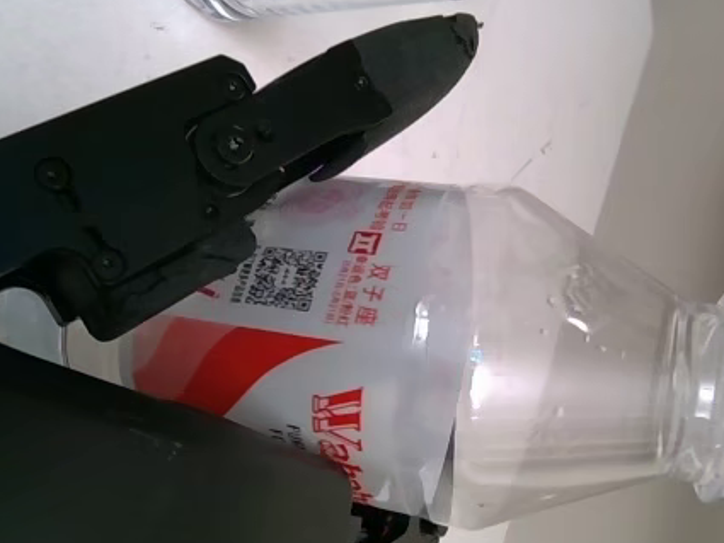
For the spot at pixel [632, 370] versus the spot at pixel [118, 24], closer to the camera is the spot at pixel [632, 370].
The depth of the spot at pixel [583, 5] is 62 centimetres.
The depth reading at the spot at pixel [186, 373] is 10 centimetres.
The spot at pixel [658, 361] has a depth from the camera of 10 centimetres.
